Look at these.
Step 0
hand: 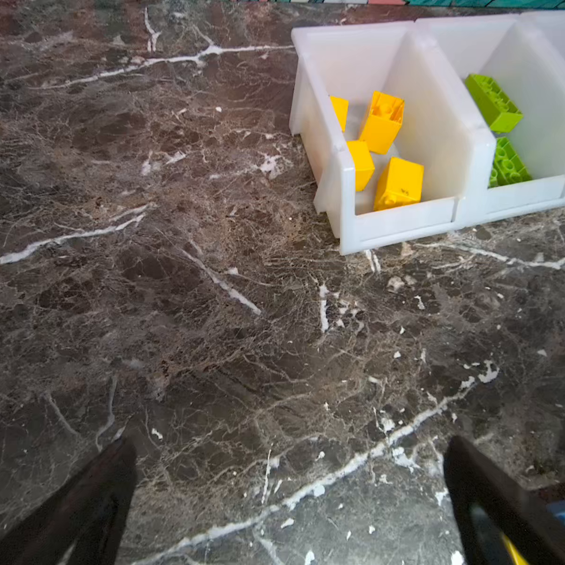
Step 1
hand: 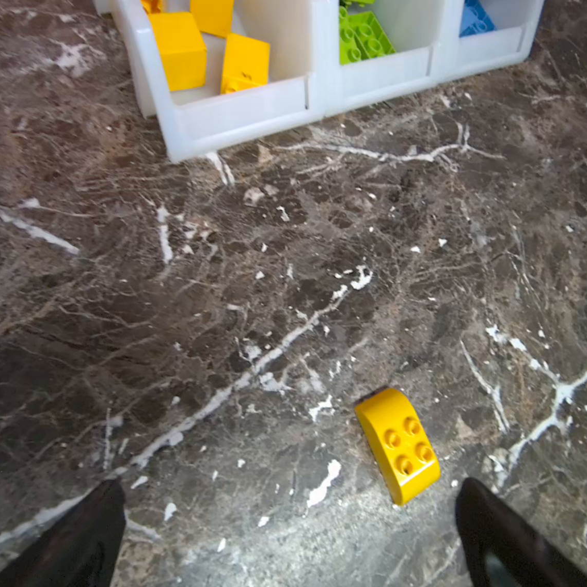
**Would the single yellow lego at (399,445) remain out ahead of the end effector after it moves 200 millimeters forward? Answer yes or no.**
no

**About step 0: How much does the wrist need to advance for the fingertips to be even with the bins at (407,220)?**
190 millimeters

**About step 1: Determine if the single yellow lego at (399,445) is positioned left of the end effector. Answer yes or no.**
no

